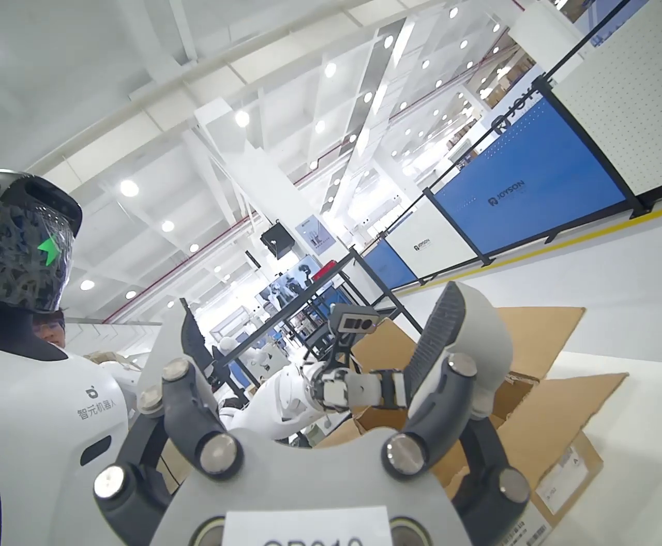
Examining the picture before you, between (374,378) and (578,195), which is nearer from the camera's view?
(374,378)

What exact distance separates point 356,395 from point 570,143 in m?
2.49

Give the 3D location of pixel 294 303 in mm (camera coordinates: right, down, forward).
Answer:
(-117, 146, 1036)

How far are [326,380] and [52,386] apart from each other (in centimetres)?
40.0

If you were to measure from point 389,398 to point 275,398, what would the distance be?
0.23 meters

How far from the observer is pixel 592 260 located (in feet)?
5.10

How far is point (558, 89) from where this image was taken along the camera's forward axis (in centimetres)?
151.3

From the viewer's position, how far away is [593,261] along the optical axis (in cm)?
153.3

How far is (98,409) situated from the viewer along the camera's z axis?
0.38 m

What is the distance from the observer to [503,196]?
2336 mm

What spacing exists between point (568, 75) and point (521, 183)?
88.9cm

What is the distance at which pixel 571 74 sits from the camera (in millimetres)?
1401

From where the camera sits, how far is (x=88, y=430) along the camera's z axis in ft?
1.13

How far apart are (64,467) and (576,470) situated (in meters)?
0.66

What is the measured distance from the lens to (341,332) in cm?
36.6

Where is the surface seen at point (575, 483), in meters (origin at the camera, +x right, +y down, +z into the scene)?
(0.314, 0.264, 0.266)

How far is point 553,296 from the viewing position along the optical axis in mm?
1582

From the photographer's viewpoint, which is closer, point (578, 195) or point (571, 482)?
point (571, 482)

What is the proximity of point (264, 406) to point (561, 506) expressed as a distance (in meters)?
0.45

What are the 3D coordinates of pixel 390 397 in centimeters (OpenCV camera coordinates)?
(8.4, 16.0, 30.7)
